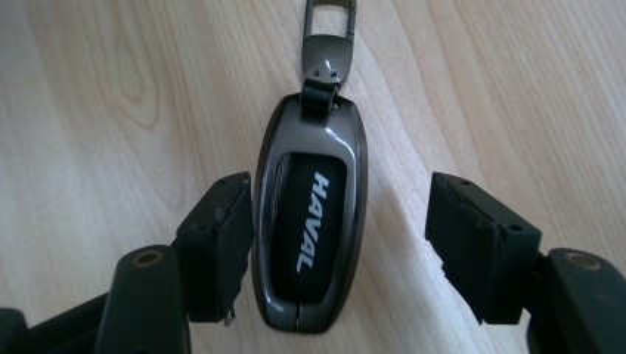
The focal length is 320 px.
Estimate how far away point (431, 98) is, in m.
0.134
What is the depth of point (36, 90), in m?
0.138
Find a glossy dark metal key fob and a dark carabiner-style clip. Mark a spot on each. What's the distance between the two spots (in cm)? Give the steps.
Glossy dark metal key fob: at (312, 173), depth ≈ 11.8 cm
Dark carabiner-style clip: at (327, 47), depth ≈ 12.8 cm
Difference across the image ≈ 5.1 cm
Depth difference = 12.8 − 11.8 = 1.0 cm
Straight-line distance = √(difference across the image² + depth difference²) = √(5.1² + 1.0²) = 5.2 cm
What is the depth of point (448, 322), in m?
0.126
